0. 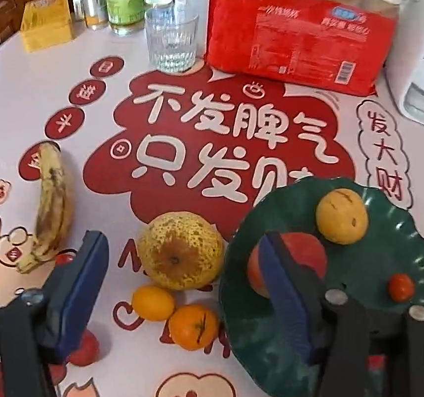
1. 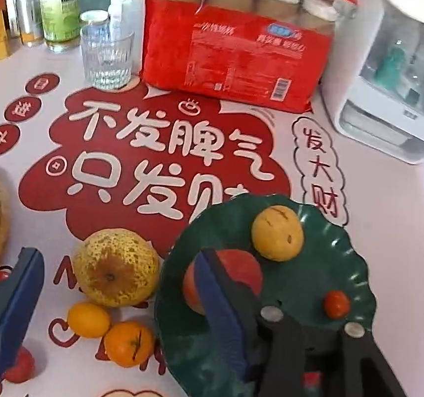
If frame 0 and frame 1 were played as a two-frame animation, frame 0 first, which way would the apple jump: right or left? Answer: left
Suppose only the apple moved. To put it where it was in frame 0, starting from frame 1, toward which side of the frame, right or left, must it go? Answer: right
